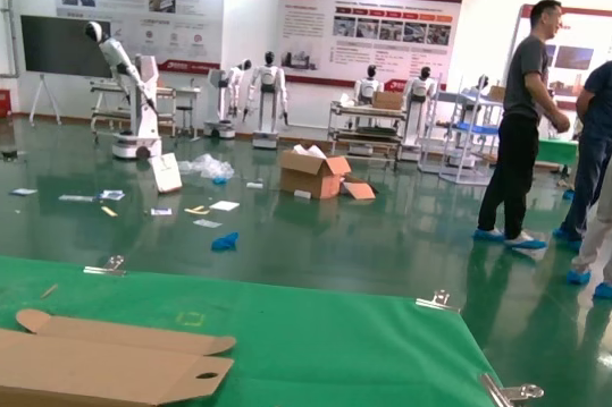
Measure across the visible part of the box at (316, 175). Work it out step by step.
True size ~ 60.0 cm
Edges: (281, 172), (341, 178)
Size in pixels = sqrt((341 - 281)**2 + (178 - 172)**2) = 60 px
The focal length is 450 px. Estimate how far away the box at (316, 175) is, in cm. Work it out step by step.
Distance = focal length * true size / size in pixels = 450 * 60.0 / 60 = 450.0 cm
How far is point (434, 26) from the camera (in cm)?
554.1
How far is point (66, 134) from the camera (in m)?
6.05
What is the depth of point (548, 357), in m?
2.04
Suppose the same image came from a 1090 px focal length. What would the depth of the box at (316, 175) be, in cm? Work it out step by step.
Distance = focal length * true size / size in pixels = 1090 * 60.0 / 60 = 1090.0 cm
